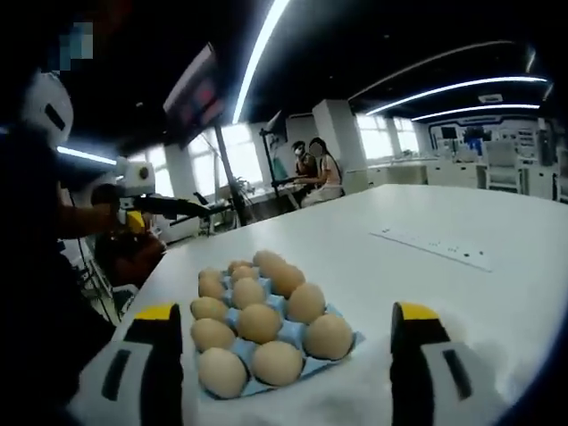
depth to the spot at column 192, row 121 ... 0.811 meters
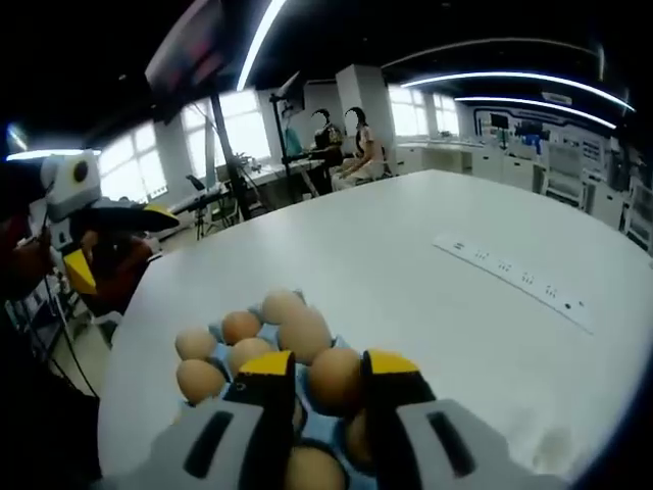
depth to the spot at column 293, row 84 ... 1.253 meters
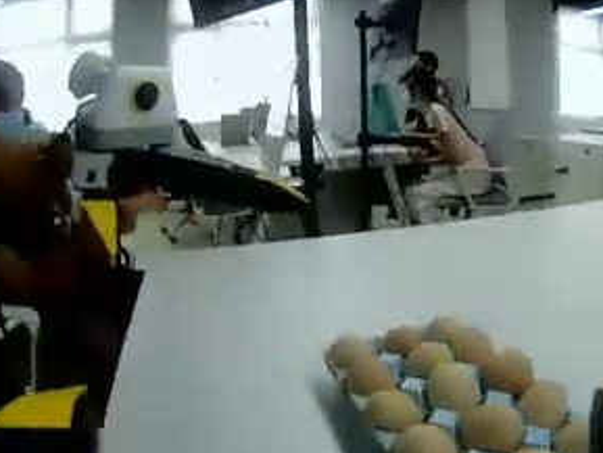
depth to the spot at column 399, row 245 ... 0.775 meters
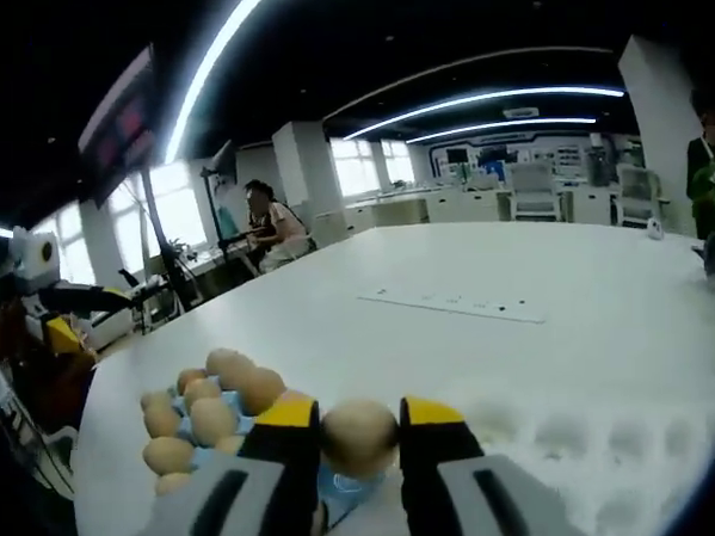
depth to the spot at column 226, row 234 ... 1.652 meters
